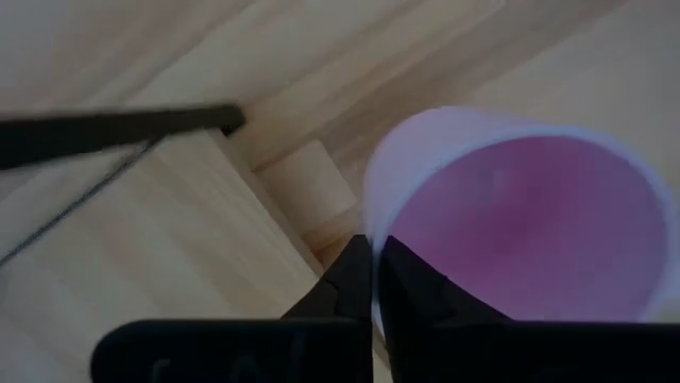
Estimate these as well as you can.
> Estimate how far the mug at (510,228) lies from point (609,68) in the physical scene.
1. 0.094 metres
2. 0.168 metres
1. 0.094 metres
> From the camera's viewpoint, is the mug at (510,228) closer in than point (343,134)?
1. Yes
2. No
1. Yes
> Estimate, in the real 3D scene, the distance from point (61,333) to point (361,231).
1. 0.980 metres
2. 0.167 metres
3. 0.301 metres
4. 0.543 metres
2. 0.167 metres
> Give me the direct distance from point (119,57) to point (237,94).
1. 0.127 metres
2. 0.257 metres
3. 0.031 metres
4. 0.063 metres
4. 0.063 metres
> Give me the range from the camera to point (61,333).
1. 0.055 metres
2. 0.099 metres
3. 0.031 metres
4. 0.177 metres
4. 0.177 metres
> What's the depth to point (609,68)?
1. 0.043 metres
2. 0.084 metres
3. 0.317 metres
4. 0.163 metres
4. 0.163 metres
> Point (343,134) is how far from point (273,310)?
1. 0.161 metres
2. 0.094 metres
2. 0.094 metres
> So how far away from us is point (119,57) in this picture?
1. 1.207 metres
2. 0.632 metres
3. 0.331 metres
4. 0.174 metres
4. 0.174 metres
